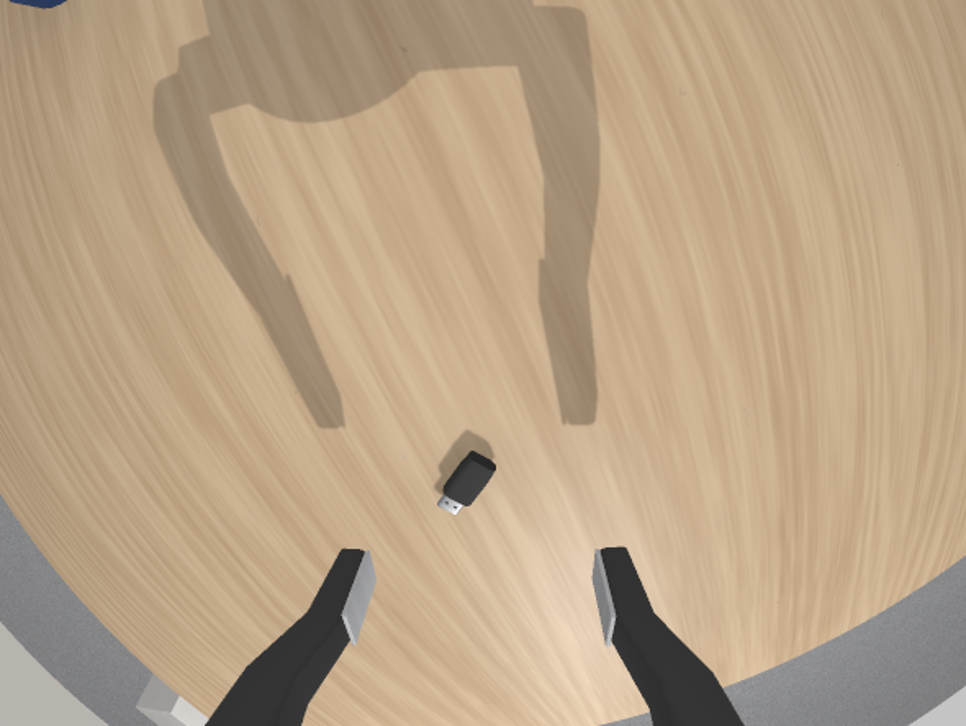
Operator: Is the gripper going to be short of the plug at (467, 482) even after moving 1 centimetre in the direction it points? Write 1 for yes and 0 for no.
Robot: 1
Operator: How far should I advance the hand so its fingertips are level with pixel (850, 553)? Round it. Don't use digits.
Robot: three centimetres
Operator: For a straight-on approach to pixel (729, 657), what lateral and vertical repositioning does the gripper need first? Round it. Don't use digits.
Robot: right: fourteen centimetres, down: twelve centimetres
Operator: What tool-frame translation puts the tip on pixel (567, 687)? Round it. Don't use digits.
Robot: right: four centimetres, down: thirteen centimetres, forward: four centimetres
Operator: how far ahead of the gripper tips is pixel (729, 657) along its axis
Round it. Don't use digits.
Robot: four centimetres
